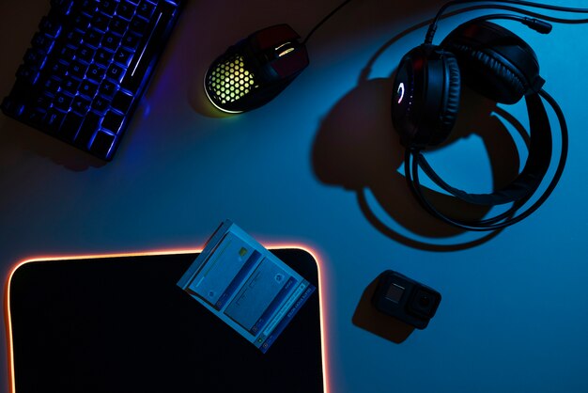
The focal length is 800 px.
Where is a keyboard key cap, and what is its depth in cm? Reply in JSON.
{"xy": [87, 130], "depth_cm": 88.9}
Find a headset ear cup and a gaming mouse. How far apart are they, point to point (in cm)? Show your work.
Headset ear cup: pixel (425, 96), depth ≈ 80.9 cm
Gaming mouse: pixel (255, 69), depth ≈ 86.4 cm
Gap across the image ≈ 17.9 cm
Depth gap = 86.4 − 80.9 = 5.5 cm
Straight-line distance = √(gap across the image² + depth gap²) = √(17.9² + 5.5²) = 18.7 cm
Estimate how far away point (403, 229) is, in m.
0.916
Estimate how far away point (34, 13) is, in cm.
93.1
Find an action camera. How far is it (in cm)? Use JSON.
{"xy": [406, 299], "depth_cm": 90.2}
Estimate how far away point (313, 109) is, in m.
0.917
